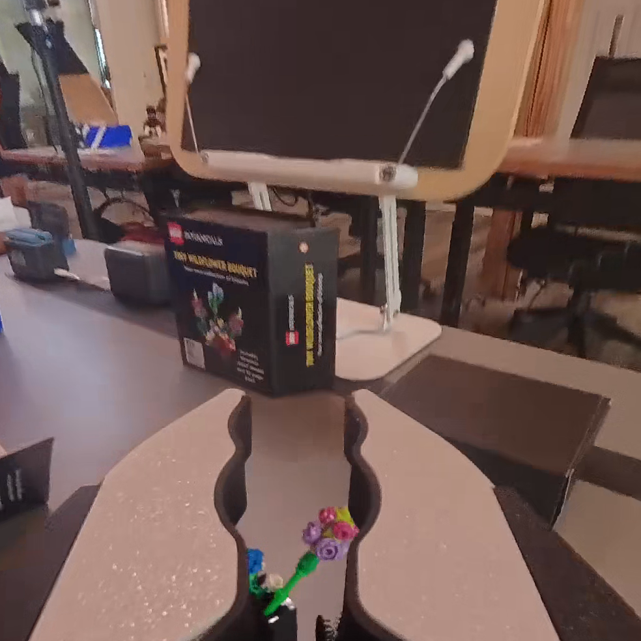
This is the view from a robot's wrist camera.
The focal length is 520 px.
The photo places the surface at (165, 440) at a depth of 0.10 meters.
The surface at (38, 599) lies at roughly 0.07 meters from the camera.
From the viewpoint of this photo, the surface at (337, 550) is 0.19 meters away.
